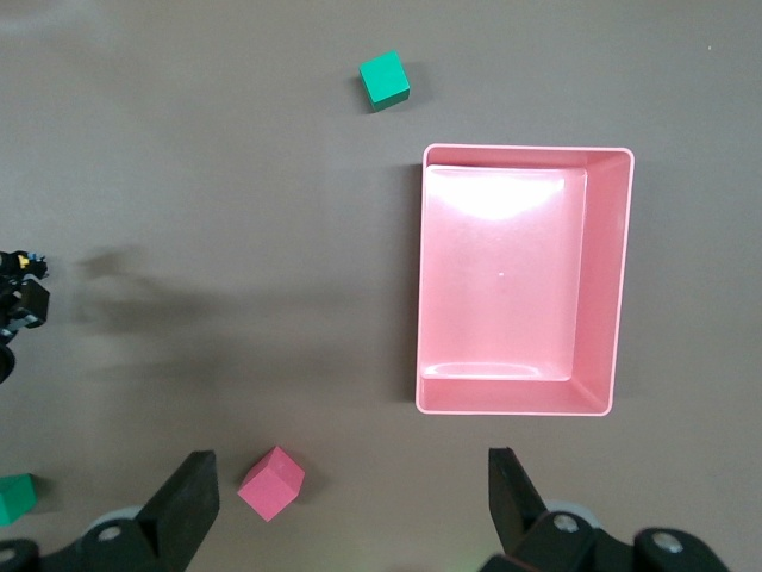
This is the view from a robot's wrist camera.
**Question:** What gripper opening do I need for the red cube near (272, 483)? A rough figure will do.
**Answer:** 8 centimeters.

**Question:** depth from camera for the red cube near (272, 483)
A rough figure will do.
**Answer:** 62 centimeters.

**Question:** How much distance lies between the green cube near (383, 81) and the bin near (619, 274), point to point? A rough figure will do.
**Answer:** 37 centimeters.

